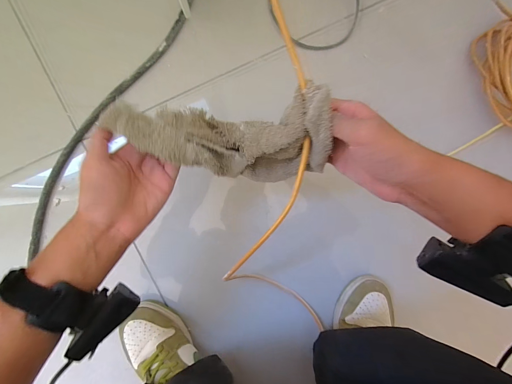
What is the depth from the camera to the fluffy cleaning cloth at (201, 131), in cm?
26.3
